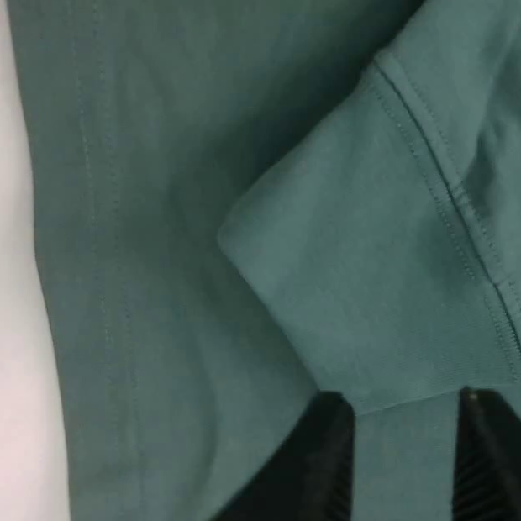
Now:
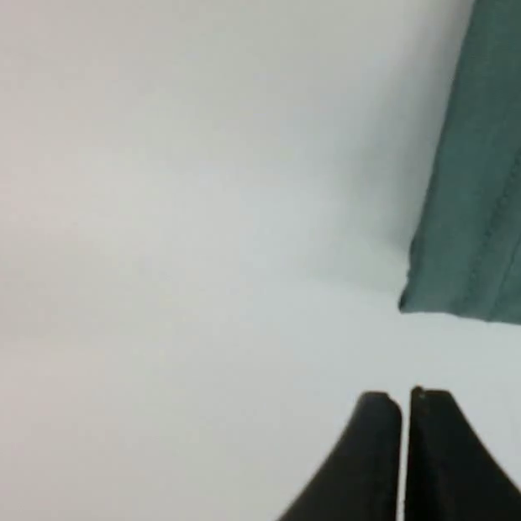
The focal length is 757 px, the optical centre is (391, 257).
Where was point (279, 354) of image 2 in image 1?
out of view
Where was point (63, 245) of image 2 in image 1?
out of view
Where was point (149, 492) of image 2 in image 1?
out of view
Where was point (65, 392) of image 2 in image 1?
out of view
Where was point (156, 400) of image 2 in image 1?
out of view
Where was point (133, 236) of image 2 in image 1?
out of view
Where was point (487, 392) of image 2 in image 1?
out of view
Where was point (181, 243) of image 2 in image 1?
out of view
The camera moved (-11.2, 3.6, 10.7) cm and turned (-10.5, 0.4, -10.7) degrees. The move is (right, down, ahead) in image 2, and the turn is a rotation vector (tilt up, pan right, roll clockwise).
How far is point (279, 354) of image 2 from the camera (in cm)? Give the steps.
Match in image 1: out of view, so can't triangulate
Estimated depth ≈ 17.1 cm
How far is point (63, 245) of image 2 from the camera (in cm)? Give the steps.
Match in image 1: out of view, so can't triangulate
Estimated depth ≈ 16.2 cm
